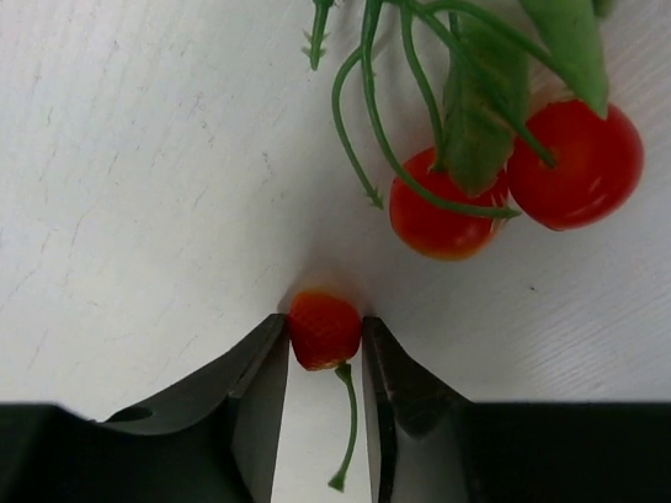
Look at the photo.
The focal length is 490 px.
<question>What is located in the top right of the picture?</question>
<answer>Round red fruits with green stems and leaves</answer>
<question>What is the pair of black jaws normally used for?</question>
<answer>The jaws are normally used for gripping and holding objects.</answer>
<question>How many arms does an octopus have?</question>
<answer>Eight arms</answer>
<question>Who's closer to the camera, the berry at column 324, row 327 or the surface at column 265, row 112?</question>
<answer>The surface at column 265, row 112 is closer to the camera.</answer>
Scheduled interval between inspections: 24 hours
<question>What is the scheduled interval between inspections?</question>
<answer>24 hours</answer>
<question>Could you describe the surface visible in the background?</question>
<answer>It is a plain, whitish surface with faint marks on it.</answer>
